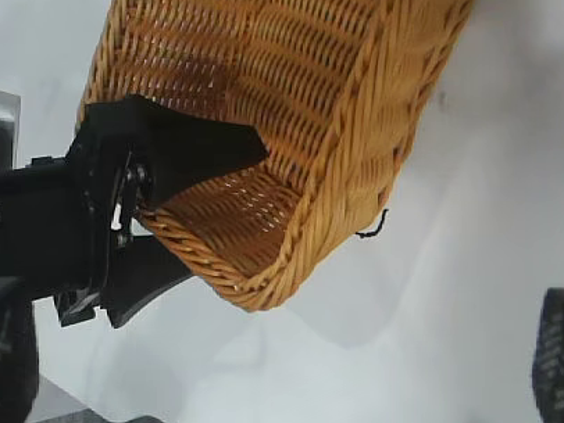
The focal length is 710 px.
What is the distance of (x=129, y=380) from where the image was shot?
540 mm

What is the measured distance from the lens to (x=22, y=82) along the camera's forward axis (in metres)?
0.630

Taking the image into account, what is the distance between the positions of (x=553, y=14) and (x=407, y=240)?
132mm

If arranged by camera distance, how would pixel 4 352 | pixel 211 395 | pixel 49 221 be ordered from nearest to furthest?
pixel 4 352 → pixel 49 221 → pixel 211 395

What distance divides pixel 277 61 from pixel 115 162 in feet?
0.464

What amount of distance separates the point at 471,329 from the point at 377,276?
5.9 centimetres

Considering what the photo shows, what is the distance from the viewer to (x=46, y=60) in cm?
60.2

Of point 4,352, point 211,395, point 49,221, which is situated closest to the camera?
point 4,352

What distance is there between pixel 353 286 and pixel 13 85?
0.403 m

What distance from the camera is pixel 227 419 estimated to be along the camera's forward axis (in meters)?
0.470

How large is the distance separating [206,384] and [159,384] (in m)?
0.050

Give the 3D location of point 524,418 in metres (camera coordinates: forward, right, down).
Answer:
(0.337, 0.110, 0.094)

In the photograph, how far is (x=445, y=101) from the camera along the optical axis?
0.355 metres

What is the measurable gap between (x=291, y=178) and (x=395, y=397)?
128mm

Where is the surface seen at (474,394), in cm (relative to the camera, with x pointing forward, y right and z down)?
(35.3, 9.2, 8.8)

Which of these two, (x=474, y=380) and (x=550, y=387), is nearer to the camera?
(x=550, y=387)

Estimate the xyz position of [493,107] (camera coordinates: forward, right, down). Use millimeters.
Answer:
(338, 101, -50)

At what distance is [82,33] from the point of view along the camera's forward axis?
56.4cm

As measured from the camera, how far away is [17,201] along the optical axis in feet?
1.007

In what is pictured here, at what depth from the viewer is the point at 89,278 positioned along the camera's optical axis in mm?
324

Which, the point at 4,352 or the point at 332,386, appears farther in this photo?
the point at 332,386

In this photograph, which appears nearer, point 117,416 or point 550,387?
point 550,387

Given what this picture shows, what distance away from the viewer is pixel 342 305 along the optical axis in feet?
1.330
